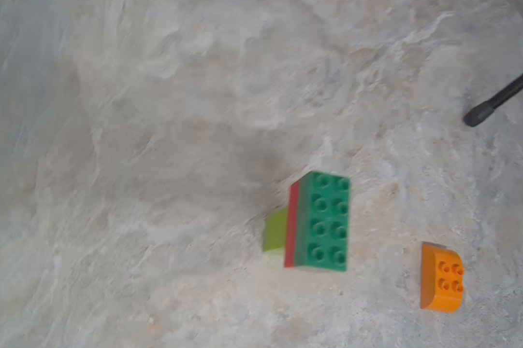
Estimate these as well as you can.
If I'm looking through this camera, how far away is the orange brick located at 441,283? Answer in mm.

309 mm

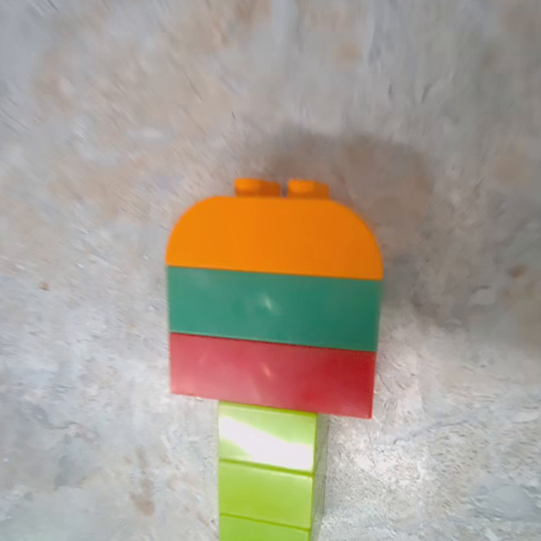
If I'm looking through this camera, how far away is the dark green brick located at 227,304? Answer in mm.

122 mm

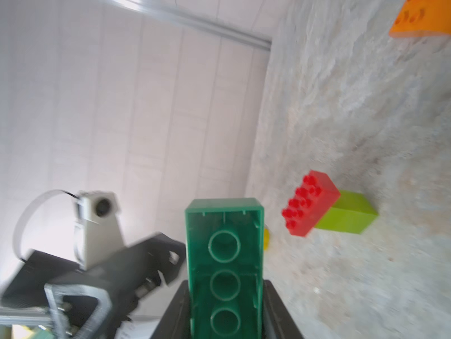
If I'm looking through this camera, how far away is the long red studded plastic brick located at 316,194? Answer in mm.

180 mm

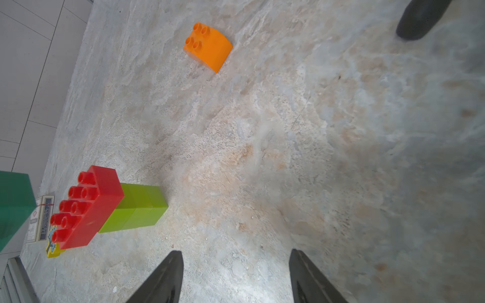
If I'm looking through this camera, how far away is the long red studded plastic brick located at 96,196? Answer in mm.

127 mm

